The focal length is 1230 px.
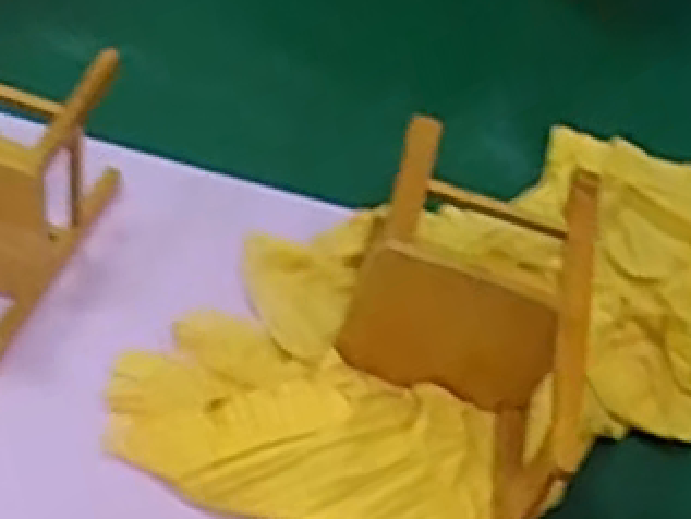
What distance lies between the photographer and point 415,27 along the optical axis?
2.330m

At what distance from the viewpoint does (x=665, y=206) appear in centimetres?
212.4

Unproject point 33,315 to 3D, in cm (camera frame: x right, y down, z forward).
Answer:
(-44.2, 7.9, 172.0)

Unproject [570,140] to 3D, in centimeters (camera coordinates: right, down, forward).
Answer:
(38.8, -20.7, 217.6)

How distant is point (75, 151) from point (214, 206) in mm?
276

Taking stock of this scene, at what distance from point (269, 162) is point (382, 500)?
102.3cm

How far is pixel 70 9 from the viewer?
245.2 centimetres

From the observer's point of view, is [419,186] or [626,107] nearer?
[419,186]

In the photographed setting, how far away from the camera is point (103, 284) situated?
70.22 inches

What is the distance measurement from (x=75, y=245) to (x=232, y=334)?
11.45 inches

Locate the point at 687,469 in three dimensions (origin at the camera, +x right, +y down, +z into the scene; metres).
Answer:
(0.487, 0.301, 1.807)

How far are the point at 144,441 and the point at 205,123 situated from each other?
948 millimetres

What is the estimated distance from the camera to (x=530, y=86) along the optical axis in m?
2.302

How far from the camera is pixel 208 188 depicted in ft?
6.393

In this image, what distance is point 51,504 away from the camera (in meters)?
1.459

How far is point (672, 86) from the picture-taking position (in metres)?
2.322

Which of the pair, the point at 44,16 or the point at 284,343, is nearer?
the point at 284,343

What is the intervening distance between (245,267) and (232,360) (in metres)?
0.194

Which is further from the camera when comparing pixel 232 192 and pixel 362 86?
pixel 362 86

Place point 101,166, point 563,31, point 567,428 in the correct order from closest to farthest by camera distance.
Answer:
point 567,428 → point 101,166 → point 563,31

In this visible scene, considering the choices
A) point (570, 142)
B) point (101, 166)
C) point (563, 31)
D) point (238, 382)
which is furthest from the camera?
point (563, 31)

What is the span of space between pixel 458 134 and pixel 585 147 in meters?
0.250

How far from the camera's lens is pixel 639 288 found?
6.341ft
